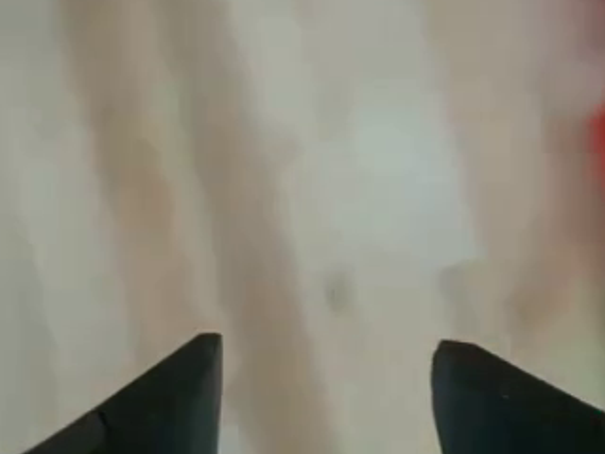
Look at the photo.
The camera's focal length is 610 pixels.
Find out if the point at column 382, row 123 is farther than 60 cm from the camera
no
Estimate depth: the point at column 466, row 292.
roughly 30.7 cm
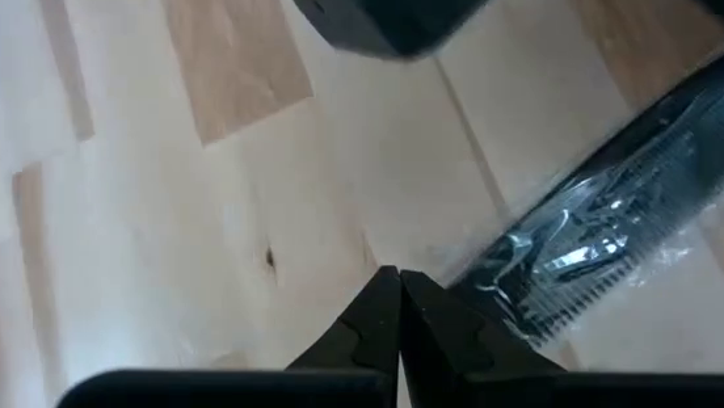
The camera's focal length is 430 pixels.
Find out if the point at column 425, row 398 is farther than 3 cm from the camera
yes
Estimate depth: the point at column 92, row 15.
roughly 18.3 cm
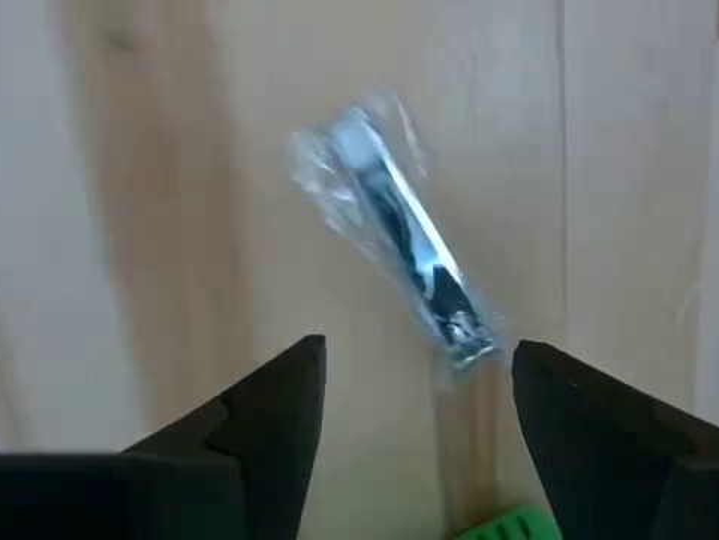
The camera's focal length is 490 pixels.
Find out if the point at column 95, row 300 is farther than 20 cm from the camera
no
Estimate depth: the point at column 379, row 275.
roughly 14.5 cm
